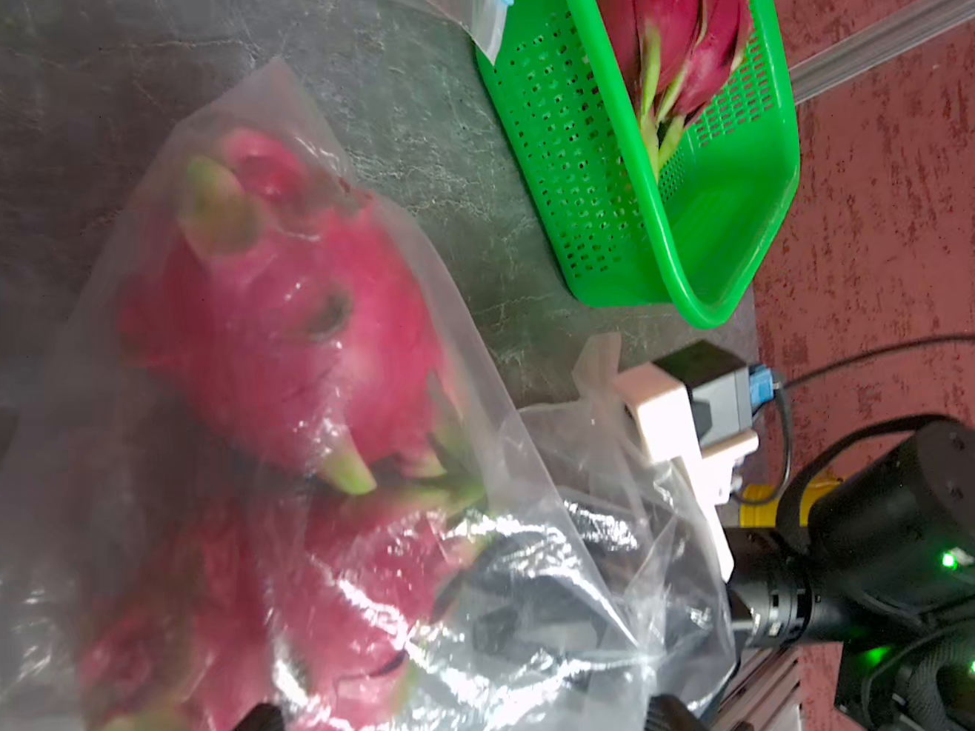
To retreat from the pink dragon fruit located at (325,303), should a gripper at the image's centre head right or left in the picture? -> Right
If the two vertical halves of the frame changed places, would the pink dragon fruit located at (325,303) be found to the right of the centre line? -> Yes
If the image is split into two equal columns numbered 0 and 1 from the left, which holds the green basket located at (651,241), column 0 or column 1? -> Column 1
